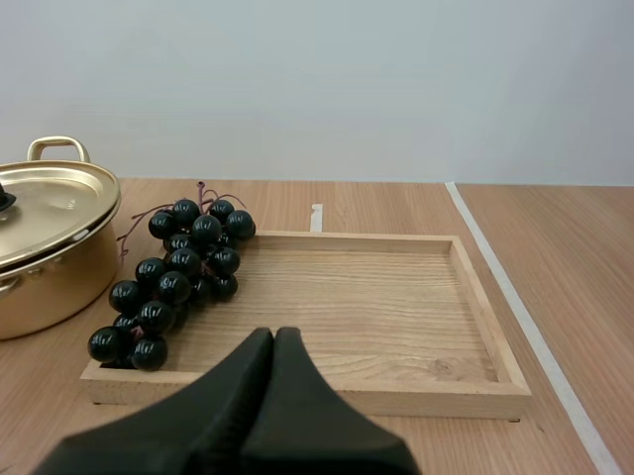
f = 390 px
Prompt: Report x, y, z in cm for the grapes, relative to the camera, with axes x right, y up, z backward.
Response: [-8.7, -2.3, -23.8]

